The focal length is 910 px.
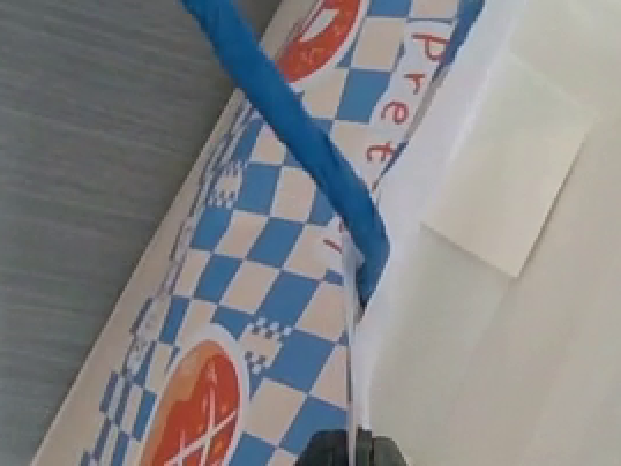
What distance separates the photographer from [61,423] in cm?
36.6

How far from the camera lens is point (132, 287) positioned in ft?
1.237

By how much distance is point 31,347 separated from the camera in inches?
14.95

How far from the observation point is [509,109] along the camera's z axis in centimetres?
38.4

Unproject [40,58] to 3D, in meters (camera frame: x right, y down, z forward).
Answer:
(-0.107, -0.068, 0.377)

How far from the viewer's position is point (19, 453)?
38.0cm

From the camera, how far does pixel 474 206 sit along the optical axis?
0.387 m

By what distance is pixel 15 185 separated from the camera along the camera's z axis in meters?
0.376

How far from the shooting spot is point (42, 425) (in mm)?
382

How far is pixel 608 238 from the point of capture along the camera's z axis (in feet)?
1.185
